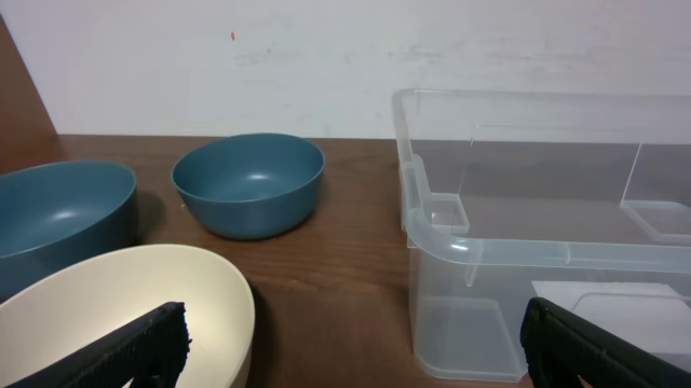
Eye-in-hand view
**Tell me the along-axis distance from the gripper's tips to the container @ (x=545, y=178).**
32 centimeters.

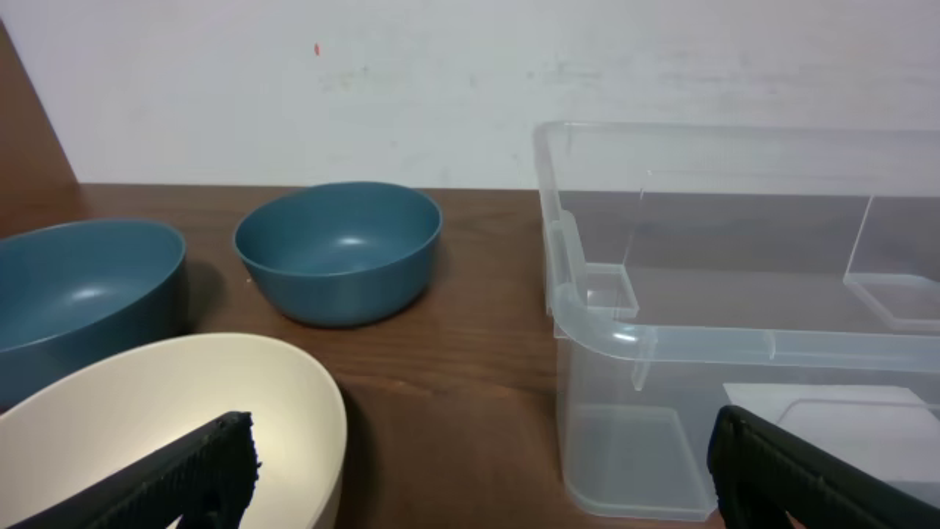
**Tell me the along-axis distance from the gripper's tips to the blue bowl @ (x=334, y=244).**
36 centimeters.

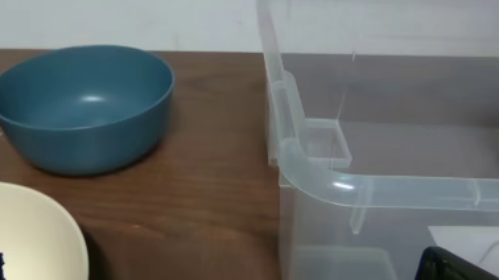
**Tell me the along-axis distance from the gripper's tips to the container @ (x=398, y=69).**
32 centimeters.

